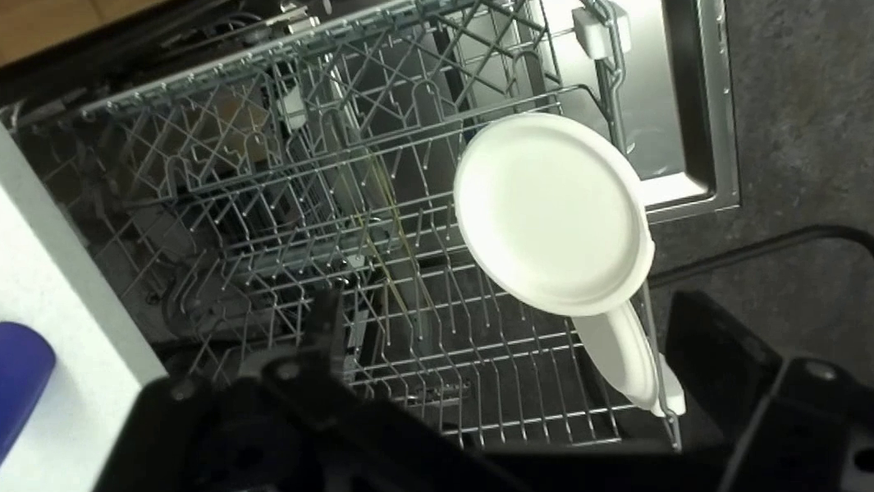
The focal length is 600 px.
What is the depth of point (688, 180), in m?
0.970
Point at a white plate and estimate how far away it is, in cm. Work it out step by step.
Location: (547, 200)
Endpoints: (528, 113), (574, 316)
Apparent size = sqrt((574 - 528)**2 + (316 - 113)**2) = 208 px
Physical size ~ 17.5 cm
Depth = focal length * physical size / apparent size = 600 * 17.5 / 208 = 50.5 cm
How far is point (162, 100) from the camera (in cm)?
50.4
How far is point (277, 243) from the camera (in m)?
0.706
